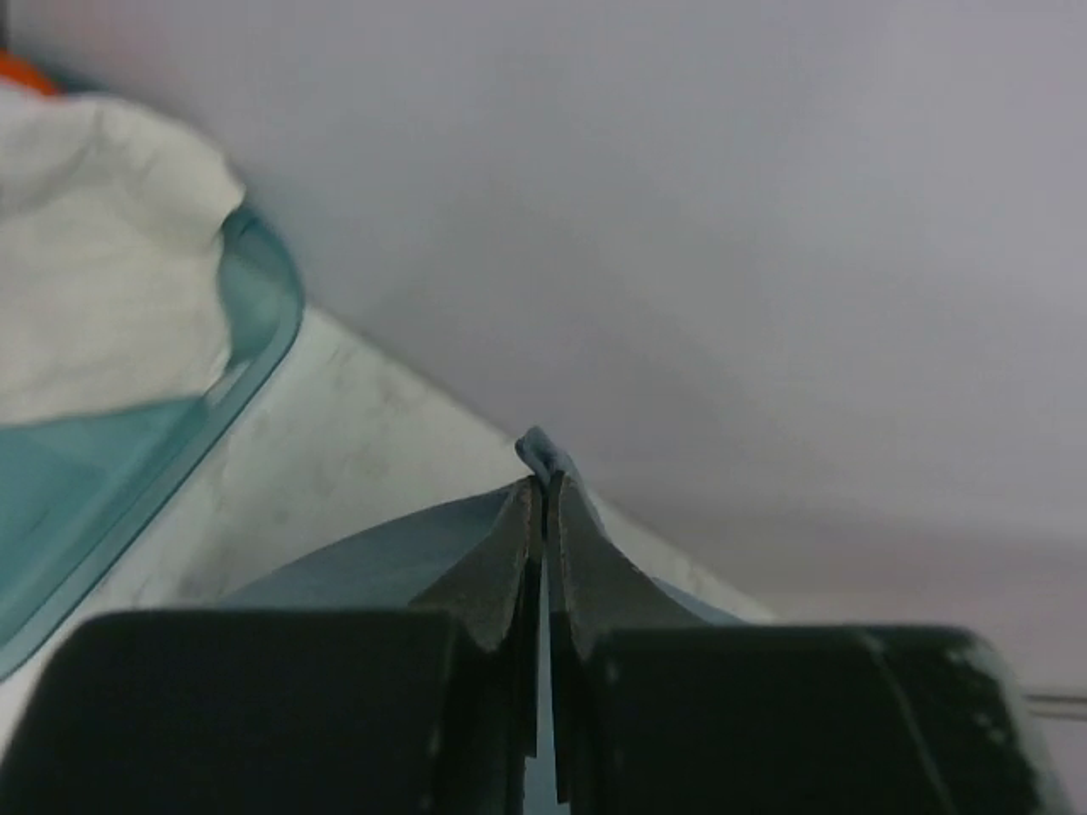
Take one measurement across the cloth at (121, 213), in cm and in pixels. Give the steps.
Real size ~ 19.7 cm
Edges: (121, 101), (121, 406)
Apparent size = 406 - 101 = 305 px
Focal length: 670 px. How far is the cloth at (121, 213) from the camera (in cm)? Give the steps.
Depth = focal length * real size / apparent size = 670 * 19.7 / 305 = 43.3 cm
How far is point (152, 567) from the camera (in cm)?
44.7
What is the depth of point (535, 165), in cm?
39.4
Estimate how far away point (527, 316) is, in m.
0.510
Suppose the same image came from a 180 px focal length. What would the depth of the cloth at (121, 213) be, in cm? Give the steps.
Depth = focal length * real size / apparent size = 180 * 19.7 / 305 = 11.6 cm
